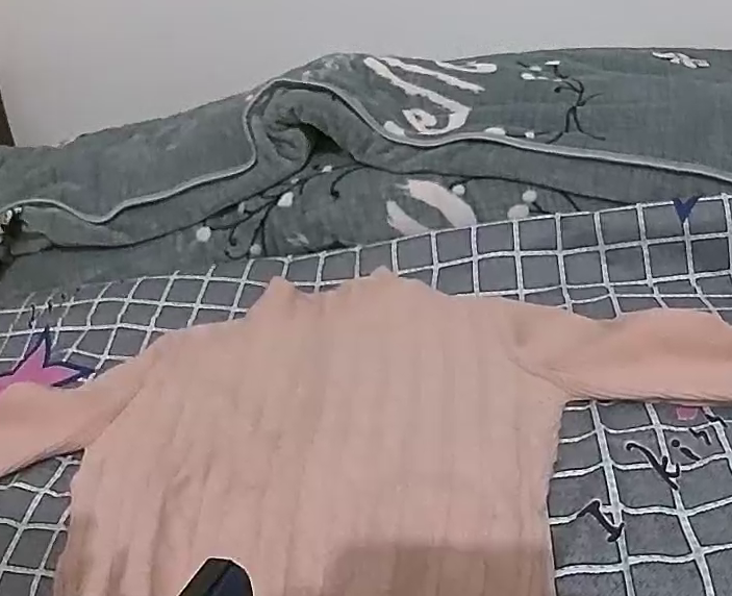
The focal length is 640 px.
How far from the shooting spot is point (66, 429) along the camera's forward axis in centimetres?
50.5

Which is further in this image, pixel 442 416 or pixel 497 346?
pixel 497 346

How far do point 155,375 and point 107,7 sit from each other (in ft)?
2.98

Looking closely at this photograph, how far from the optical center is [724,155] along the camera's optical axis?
580 mm

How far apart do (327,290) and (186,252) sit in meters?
0.19

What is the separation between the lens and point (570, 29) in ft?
3.01

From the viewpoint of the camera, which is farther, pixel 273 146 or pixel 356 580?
pixel 273 146

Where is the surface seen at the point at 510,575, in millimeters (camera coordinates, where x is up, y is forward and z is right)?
(-142, 301, 71)

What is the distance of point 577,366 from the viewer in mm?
461

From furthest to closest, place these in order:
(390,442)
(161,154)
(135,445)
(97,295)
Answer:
(161,154), (97,295), (135,445), (390,442)

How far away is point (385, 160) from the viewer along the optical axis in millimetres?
706

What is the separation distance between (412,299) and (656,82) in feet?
1.38

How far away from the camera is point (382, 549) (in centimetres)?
33.5

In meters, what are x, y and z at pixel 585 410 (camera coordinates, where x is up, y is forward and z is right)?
(-0.077, 0.422, 0.152)

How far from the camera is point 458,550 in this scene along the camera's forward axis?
12.68 inches

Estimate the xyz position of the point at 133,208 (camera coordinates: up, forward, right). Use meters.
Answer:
(0.115, 0.756, -0.289)

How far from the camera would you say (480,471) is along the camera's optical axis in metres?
0.38

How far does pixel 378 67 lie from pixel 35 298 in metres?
0.52

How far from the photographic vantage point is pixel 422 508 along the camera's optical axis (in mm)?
357

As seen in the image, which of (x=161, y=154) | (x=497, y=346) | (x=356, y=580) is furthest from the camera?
(x=161, y=154)

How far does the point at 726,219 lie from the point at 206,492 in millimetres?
512

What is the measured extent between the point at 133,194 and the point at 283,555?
1.855ft

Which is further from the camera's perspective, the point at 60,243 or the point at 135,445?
the point at 60,243
